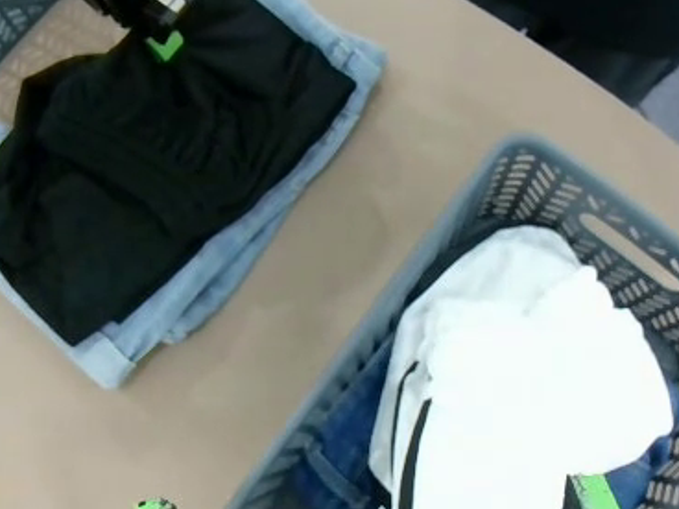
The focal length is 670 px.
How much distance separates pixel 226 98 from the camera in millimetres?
477

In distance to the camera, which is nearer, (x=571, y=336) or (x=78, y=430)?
(x=571, y=336)

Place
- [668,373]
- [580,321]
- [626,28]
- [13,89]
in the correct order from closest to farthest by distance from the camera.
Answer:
[580,321], [668,373], [13,89], [626,28]

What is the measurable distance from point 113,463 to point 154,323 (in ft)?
0.38

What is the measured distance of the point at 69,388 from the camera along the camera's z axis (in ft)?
1.59

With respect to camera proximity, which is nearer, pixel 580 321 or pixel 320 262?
pixel 580 321

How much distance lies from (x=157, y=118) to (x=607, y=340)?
0.34 m

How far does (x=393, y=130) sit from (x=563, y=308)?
0.23 m

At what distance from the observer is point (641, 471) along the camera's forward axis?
358 millimetres

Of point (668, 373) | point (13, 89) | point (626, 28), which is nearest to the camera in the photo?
point (668, 373)

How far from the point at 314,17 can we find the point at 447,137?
0.461 ft

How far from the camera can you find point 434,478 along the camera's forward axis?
326 millimetres

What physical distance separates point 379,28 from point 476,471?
0.38 metres

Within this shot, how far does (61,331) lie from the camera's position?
0.47m

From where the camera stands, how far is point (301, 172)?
491 millimetres

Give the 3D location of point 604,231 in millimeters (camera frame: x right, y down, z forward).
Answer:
(171, -18, 413)

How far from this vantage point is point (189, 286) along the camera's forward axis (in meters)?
0.47

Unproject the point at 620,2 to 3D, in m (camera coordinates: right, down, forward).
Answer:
(0.274, -0.260, 0.601)

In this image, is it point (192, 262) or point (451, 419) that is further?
point (192, 262)

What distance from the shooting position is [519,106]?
52.9 cm

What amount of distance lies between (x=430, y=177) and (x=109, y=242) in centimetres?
24.7

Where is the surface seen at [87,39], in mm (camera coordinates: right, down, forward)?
(-230, -198, 563)

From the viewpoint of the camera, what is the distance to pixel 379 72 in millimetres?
499
